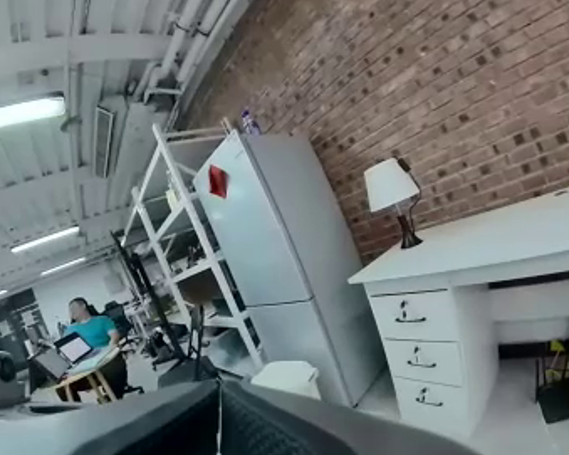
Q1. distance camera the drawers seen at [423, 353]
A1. 86.7 cm

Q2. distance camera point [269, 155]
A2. 128.7 cm

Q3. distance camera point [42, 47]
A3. 110.6 cm

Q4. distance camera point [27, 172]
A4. 213.5 cm

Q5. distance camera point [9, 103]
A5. 104.0 cm

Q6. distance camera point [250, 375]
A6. 166.2 cm

